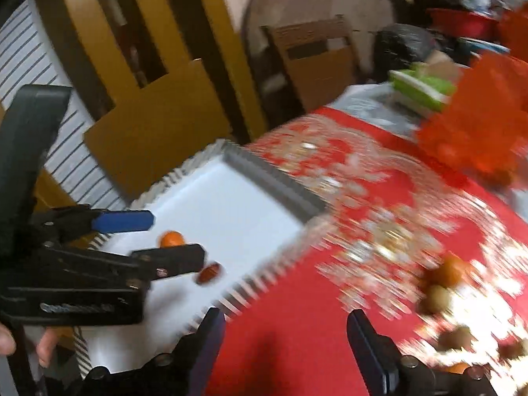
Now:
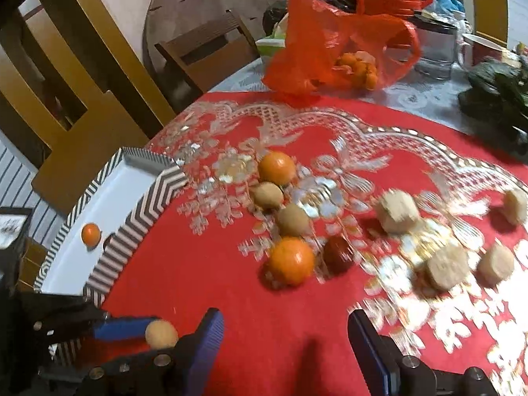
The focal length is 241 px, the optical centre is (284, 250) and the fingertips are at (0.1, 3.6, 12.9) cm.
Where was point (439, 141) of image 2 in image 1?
out of view
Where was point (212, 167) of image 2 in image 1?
[363, 225]
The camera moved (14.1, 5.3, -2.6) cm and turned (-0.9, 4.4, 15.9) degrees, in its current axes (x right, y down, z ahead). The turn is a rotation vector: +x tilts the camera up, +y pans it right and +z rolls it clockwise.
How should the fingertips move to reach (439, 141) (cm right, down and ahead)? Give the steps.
In image 1: out of view, so can't triangulate
Estimated depth ≈ 20.0 cm
Right of the camera ≈ 16.8 cm
Down from the camera ≈ -11.8 cm
Offset = (right, down, depth) − fingertips = (16.8, -11.8, 20.0) − (0.1, 3.6, 12.9) = (16.7, -15.4, 7.1) cm
Between the fingers? no
